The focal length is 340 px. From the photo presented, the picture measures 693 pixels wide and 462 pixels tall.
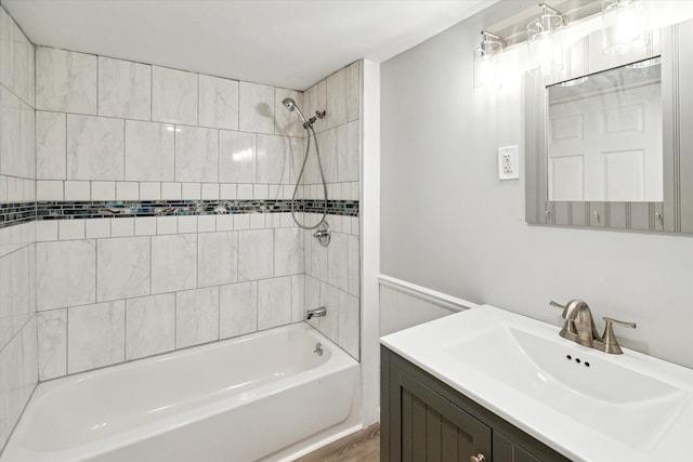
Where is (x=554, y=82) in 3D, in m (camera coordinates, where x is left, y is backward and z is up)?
(-0.76, -1.26, 0.54)

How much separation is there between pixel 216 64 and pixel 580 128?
199cm

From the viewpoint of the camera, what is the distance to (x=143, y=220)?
2148 mm

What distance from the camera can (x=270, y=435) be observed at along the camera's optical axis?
1806 millimetres

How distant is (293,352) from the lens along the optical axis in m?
2.61

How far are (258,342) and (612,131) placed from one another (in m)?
2.35

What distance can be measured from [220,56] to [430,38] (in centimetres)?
120

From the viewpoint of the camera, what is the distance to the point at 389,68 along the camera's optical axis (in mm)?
2035

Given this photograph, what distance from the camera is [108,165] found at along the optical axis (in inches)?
80.1

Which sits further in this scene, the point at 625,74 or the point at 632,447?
the point at 625,74

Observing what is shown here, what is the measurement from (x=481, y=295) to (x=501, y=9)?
47.6 inches

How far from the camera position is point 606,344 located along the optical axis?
108cm

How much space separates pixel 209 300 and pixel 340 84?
1703 mm

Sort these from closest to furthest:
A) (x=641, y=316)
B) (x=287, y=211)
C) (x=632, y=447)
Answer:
(x=632, y=447), (x=641, y=316), (x=287, y=211)

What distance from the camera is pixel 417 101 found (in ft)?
6.03

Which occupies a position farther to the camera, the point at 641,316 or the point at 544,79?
the point at 544,79

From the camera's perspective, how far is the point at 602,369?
40.7 inches

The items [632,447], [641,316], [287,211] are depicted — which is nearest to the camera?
[632,447]

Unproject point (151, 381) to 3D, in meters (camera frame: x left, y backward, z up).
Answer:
(1.21, -2.14, -0.94)

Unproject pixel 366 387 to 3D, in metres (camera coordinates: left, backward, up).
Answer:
(-0.13, -2.17, -0.99)

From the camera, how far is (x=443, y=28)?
1664mm

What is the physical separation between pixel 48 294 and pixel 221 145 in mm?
1318

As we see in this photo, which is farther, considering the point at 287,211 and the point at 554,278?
the point at 287,211
